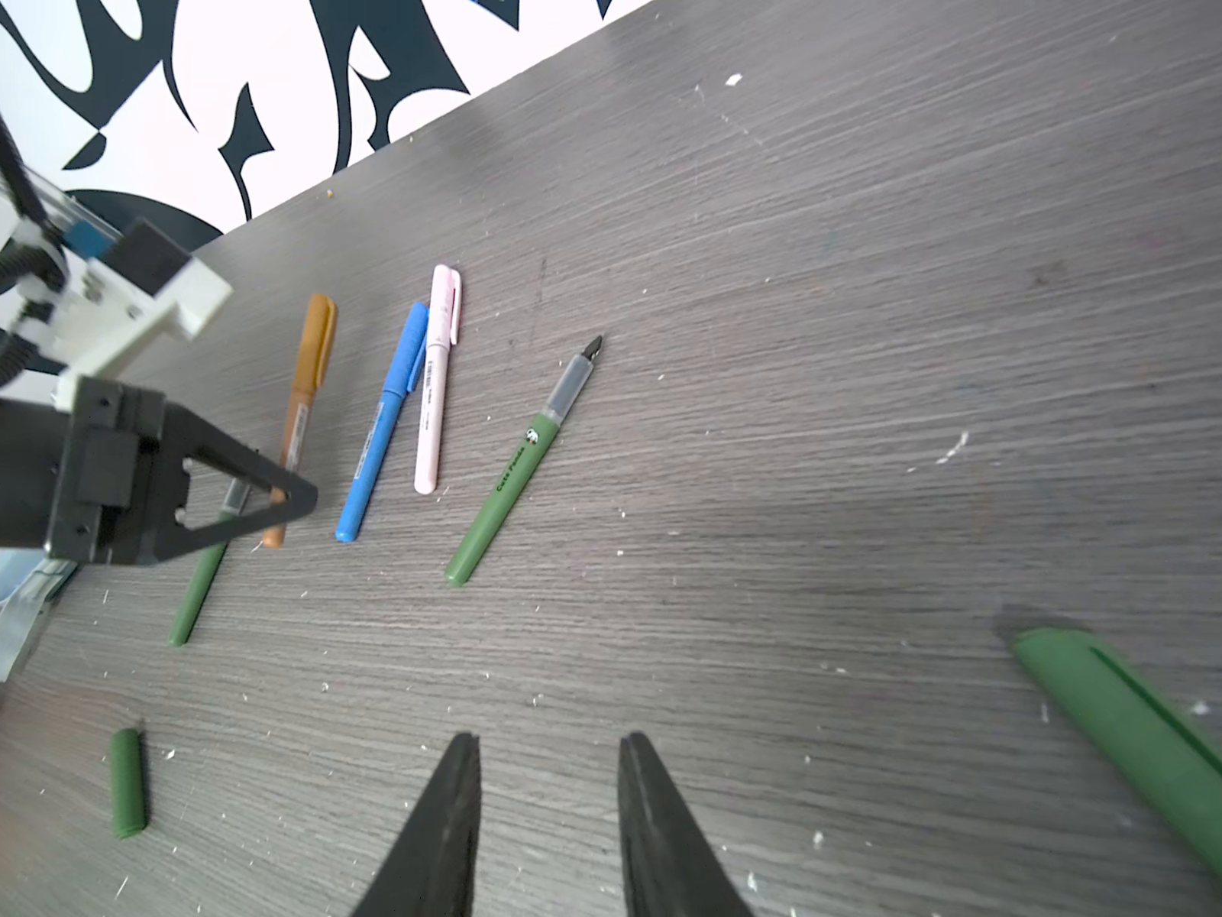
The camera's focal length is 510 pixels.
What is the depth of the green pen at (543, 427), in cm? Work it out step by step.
True size ≈ 12.4 cm
Edges: (453, 584), (597, 336)
Size in the image = √((597 - 453)² + (584 - 336)²) = 287 px
Depth = focal length × true size / size in the image = 510 × 12.4 / 287 = 22.0 cm
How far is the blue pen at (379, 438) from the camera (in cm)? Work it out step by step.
True size ≈ 13.7 cm
Edges: (343, 541), (427, 307)
Size in the image = √((427 - 343)² + (541 - 307)²) = 249 px
Depth = focal length × true size / size in the image = 510 × 13.7 / 249 = 28.1 cm
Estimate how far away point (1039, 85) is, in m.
0.19
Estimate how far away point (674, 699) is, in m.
0.17
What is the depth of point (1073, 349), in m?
0.15
